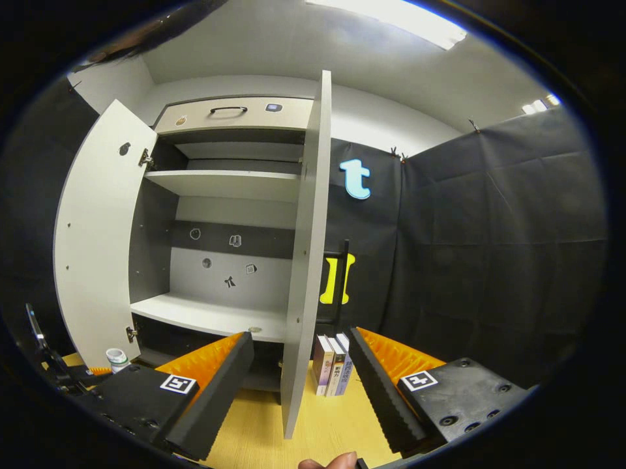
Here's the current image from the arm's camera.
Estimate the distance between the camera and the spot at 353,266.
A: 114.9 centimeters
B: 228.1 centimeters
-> A
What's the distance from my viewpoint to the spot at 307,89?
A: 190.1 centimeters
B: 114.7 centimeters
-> A
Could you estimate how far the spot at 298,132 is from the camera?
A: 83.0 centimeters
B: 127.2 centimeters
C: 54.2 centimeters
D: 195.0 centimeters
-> C
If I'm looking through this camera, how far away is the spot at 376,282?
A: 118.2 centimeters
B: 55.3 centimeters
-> A
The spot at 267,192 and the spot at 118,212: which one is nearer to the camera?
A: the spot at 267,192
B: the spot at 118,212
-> B
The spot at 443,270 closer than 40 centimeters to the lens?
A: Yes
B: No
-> B
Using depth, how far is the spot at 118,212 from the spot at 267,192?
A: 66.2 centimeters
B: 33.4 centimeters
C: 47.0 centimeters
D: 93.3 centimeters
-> C
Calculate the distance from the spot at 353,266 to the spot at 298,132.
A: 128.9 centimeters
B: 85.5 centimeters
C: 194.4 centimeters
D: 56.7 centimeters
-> B
